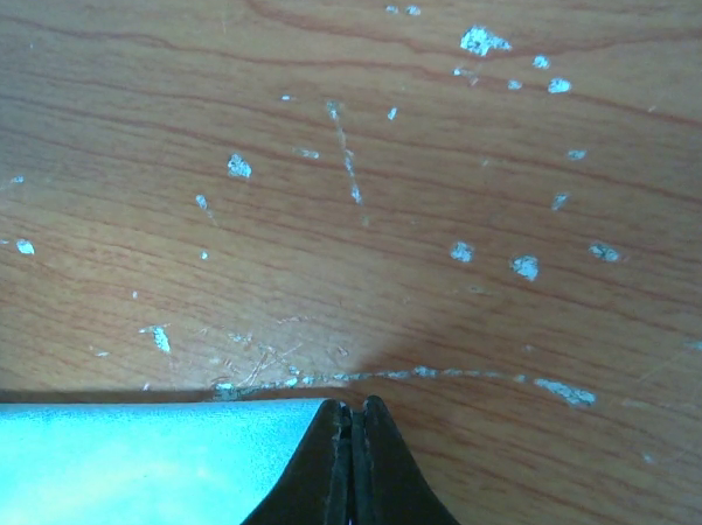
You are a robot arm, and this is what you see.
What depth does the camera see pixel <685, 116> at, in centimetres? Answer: That's 7.8 cm.
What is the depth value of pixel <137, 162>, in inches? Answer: Somewhere near 4.3 in.
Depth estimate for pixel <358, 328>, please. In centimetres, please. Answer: The camera is 9.7 cm from pixel <358, 328>.
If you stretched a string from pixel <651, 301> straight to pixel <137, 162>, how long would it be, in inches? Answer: Somewhere around 4.5 in.
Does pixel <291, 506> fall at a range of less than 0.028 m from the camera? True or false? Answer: false
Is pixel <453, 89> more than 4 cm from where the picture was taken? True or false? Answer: true
